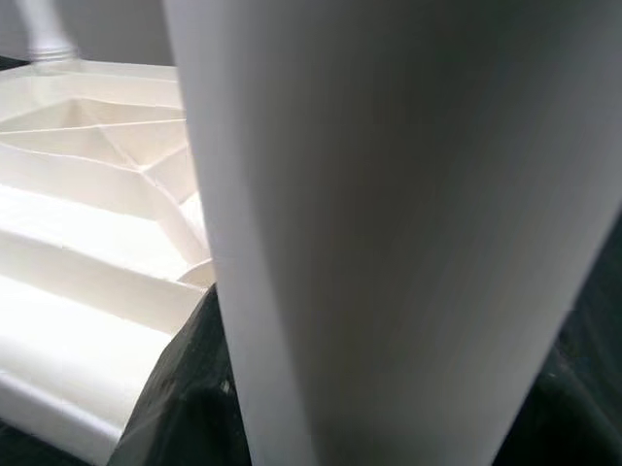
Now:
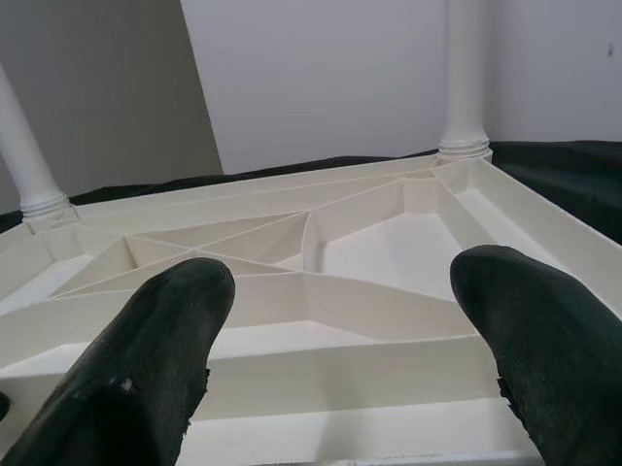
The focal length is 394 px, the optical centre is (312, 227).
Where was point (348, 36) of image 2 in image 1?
out of view
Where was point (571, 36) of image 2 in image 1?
out of view
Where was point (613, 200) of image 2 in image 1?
out of view
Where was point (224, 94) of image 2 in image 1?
out of view
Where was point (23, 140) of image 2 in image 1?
out of view
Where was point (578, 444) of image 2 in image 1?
on the gripper
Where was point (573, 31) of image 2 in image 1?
out of view
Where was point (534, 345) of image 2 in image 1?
on the gripper
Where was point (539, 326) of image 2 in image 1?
on the gripper
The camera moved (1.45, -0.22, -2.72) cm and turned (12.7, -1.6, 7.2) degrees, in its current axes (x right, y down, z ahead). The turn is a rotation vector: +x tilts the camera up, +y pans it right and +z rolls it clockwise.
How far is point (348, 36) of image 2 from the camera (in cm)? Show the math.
In image 1: out of view, so can't triangulate
Estimated depth ≈ 47.5 cm
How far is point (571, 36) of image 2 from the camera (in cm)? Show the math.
In image 1: out of view, so can't triangulate
Estimated depth ≈ 39.6 cm
